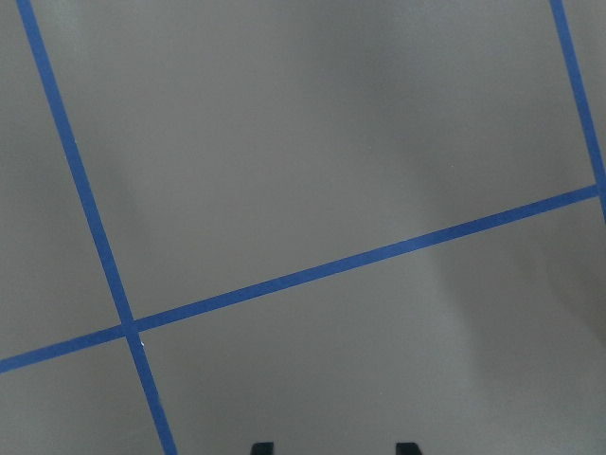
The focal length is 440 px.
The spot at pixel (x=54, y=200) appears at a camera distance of 33.9 centimeters.
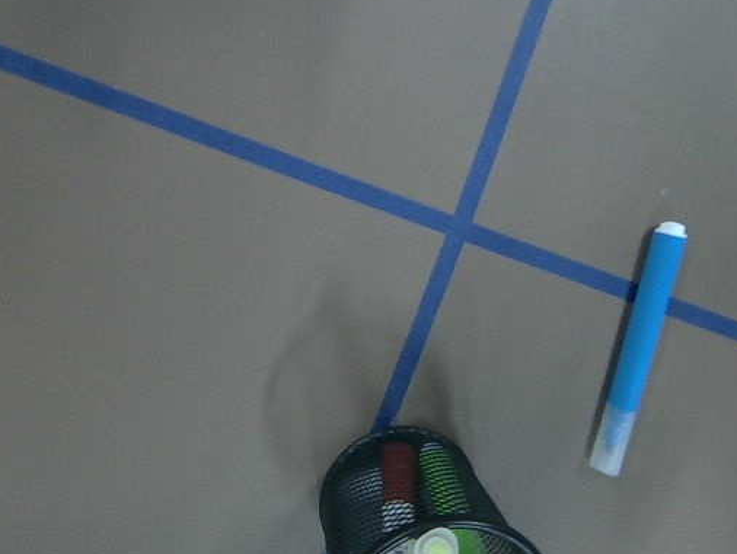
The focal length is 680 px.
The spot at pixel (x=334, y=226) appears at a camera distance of 32.4 centimeters.
